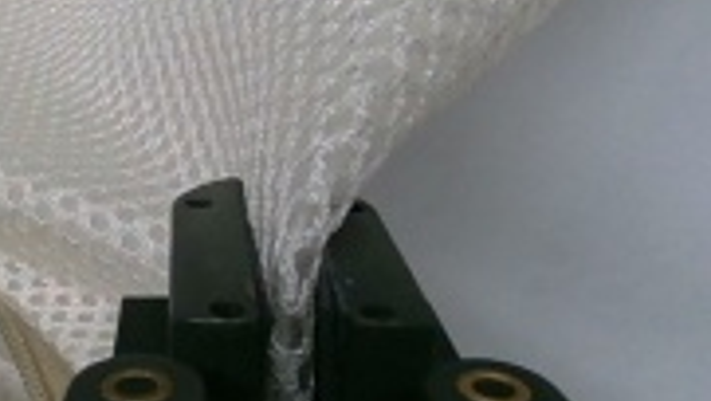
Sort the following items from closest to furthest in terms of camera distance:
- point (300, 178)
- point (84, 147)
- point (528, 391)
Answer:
point (528, 391), point (300, 178), point (84, 147)

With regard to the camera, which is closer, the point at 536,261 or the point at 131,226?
the point at 131,226

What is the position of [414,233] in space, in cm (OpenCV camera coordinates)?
(1.0, 0.6, 15.3)

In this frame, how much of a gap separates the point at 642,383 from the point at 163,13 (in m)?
0.106

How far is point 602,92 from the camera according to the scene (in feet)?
0.545

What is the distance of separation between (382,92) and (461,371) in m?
0.042

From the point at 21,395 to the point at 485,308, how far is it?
0.247 ft

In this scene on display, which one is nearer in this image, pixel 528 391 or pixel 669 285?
pixel 528 391

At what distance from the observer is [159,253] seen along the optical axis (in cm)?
11.1

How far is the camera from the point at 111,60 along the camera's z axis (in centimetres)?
16.1

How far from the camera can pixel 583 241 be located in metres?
0.152

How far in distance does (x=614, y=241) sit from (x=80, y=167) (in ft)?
0.292

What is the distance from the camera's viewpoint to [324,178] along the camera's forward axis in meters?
0.098

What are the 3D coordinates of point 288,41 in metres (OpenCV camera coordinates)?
(-0.011, -0.024, 0.131)

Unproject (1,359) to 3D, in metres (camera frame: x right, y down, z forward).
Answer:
(-0.053, 0.024, 0.120)

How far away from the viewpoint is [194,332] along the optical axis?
0.075 meters

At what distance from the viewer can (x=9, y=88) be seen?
0.157 m

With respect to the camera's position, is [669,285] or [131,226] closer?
[131,226]

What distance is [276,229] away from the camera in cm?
9.6

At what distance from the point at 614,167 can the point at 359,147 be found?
7.2cm

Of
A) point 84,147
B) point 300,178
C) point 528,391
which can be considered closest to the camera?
point 528,391

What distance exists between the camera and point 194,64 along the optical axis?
0.149 meters

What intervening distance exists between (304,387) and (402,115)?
0.120ft
